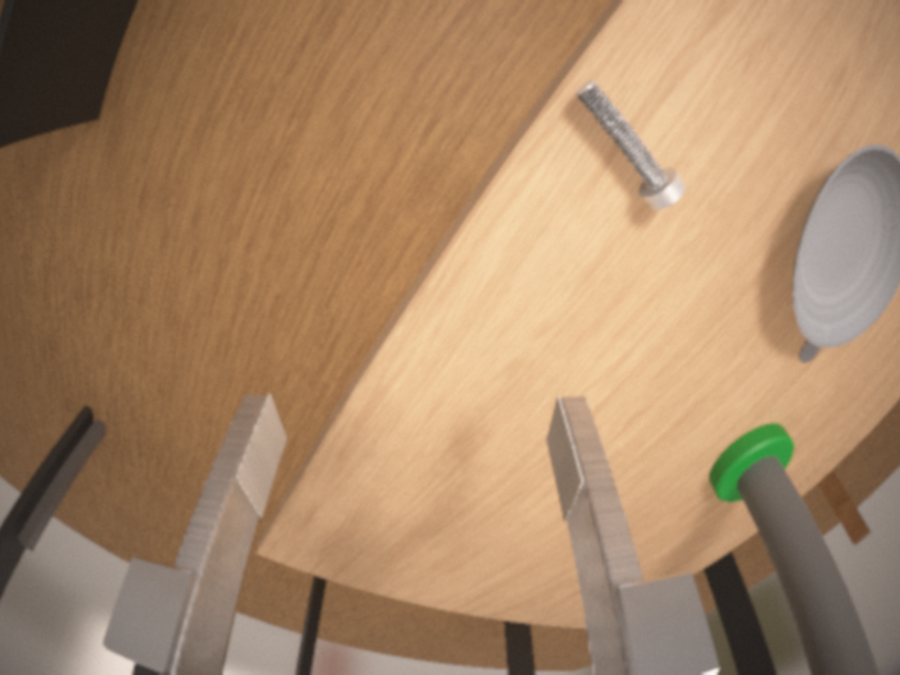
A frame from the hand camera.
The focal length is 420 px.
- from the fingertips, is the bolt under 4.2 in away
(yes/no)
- no
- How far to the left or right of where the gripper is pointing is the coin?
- 12 in right
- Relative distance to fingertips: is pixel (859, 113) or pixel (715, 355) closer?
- pixel (715, 355)
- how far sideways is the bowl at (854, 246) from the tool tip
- 12 in right
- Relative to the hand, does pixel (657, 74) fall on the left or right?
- right
